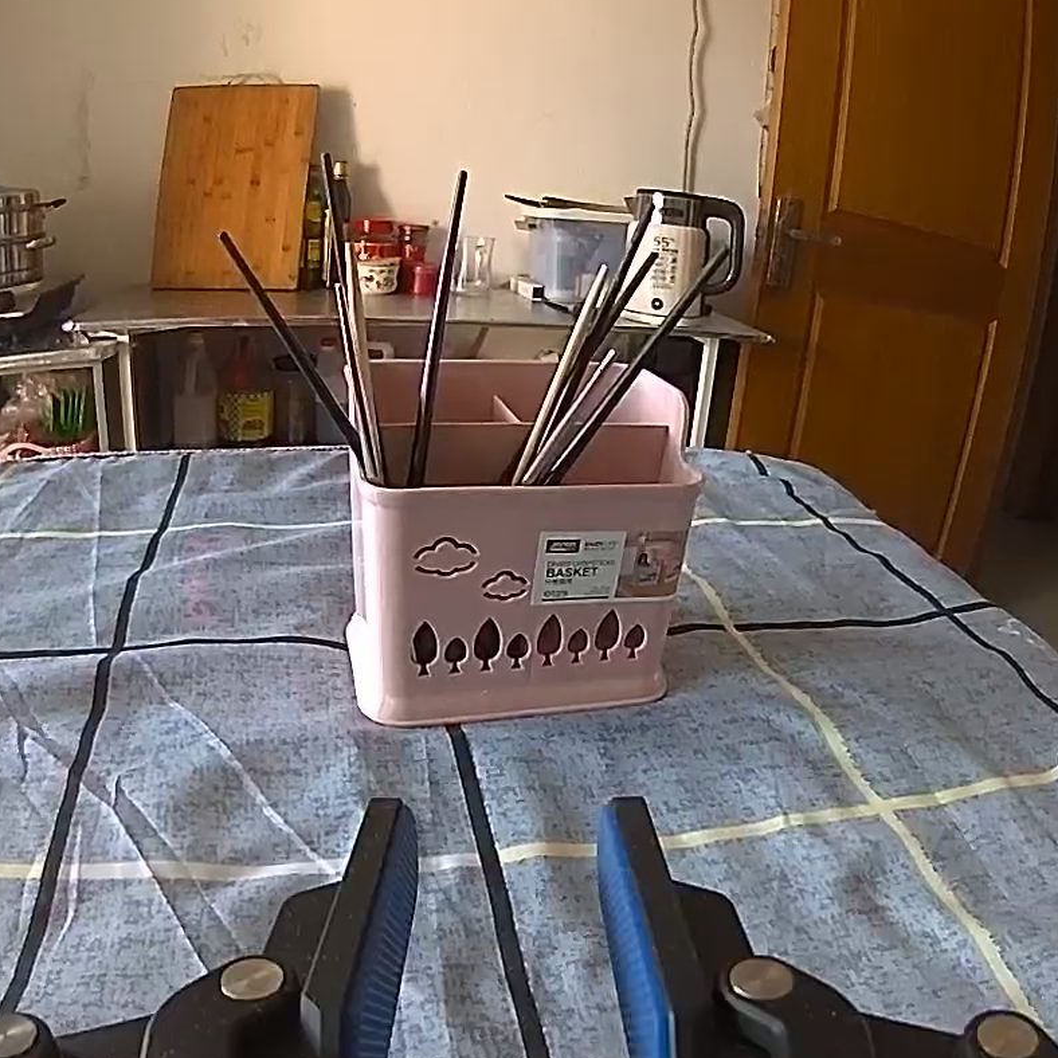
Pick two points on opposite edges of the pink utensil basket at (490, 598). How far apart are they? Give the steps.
Actual span ≈ 14.2 cm
Opposite edges: (353, 540), (683, 549)
Span in pixels = √((683 − 353)² + (549 − 540)²) = 330 px
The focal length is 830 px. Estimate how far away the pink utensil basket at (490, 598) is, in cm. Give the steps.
Distance = focal length × actual span ÷ span in pixels = 830 × 14.2 ÷ 330 = 35.7 cm
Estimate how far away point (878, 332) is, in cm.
153.6
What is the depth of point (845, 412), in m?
1.61
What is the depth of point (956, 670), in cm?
42.1
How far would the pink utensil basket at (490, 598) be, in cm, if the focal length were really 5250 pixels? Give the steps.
Distance = focal length × actual span ÷ span in pixels = 5250 × 14.2 ÷ 330 = 225.9 cm
